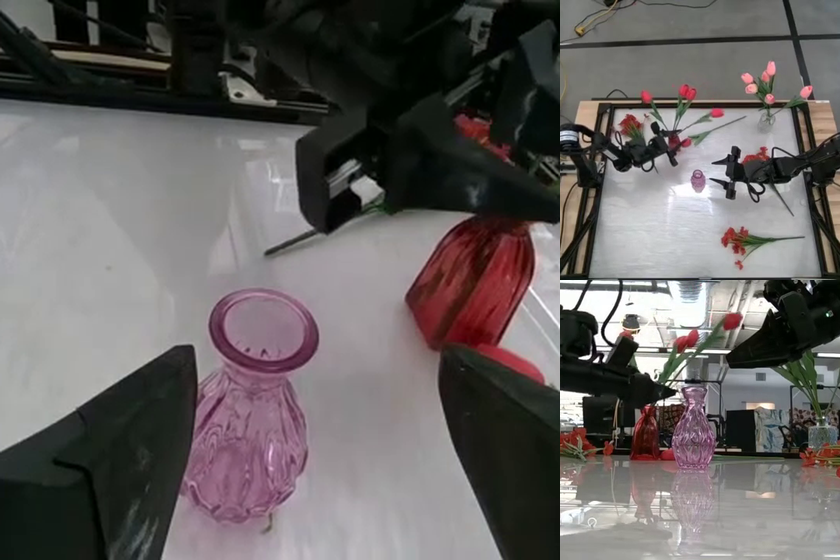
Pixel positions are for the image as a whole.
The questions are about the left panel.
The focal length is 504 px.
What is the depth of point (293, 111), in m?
0.547
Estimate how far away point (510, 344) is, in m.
0.353
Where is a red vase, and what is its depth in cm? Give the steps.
Location: (476, 283)
Endpoints: (429, 258), (516, 305)
Size in the image = √((516 - 429)² + (305 - 258)²) = 99 px
Real size ≈ 6.0 cm
Depth = focal length · real size / size in the image = 504 · 6.0 / 99 = 30.5 cm
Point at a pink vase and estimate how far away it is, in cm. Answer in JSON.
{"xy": [254, 406], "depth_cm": 18.3}
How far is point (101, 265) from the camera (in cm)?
34.0
